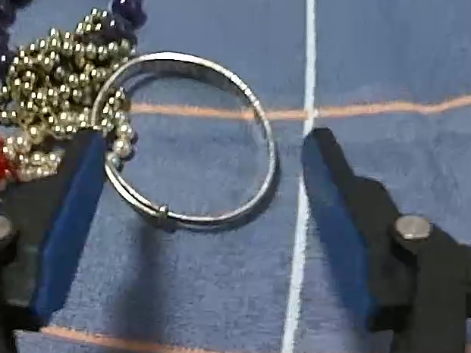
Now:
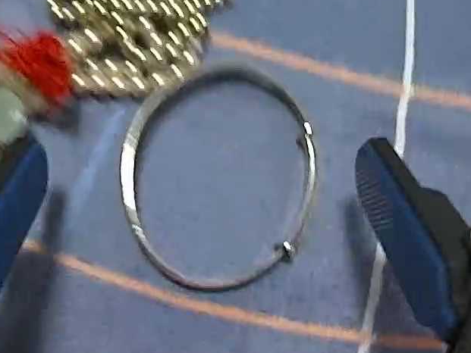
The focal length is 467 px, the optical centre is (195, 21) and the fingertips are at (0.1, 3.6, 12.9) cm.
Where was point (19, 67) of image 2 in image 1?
out of view
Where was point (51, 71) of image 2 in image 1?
out of view
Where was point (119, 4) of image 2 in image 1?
[38, 97]
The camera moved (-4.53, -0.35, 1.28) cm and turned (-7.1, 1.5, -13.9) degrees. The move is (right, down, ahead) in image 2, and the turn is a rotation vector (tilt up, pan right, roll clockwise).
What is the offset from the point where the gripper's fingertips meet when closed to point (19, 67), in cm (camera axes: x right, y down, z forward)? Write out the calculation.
Match in image 1: out of view, so can't triangulate
Depth by eye ≈ 13.5 cm
Right of the camera ≈ -5.4 cm
Down from the camera ≈ 1.4 cm
Offset = (right, down, depth) - fingertips = (-5.4, 1.4, 13.5) - (0.1, 3.6, 12.9) = (-5.5, -2.2, 0.6) cm
Would closing now pinch that exact spot? no
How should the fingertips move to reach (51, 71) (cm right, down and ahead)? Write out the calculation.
Match in image 1: out of view, so can't triangulate
Depth by eye ≈ 13.5 cm
Right of the camera = (x - centre x) × depth / focal length = (51 - 195) × 13.5 / 467 = -4.2 cm
Down from the camera = (y - centre y) × depth / focal length = (71 - 21) × 13.5 / 467 = 1.4 cm
Offset = (right, down, depth) - fingertips = (-4.2, 1.4, 13.5) - (0.1, 3.6, 12.9) = (-4.3, -2.2, 0.6) cm
Would closing now pinch that exact spot? no
